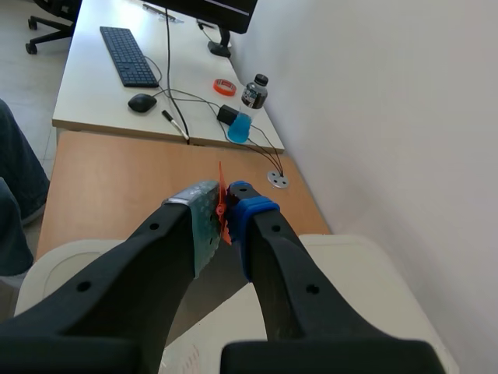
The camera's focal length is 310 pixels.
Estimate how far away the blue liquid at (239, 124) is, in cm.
95.1
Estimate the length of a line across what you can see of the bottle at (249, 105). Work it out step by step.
Actual size ≈ 22.9 cm
Edges: (233, 142), (263, 75)
Size in the image = √((263 − 233)² + (142 − 75)²) = 73 px
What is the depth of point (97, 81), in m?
0.928
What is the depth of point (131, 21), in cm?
131.8
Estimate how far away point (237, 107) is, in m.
1.137
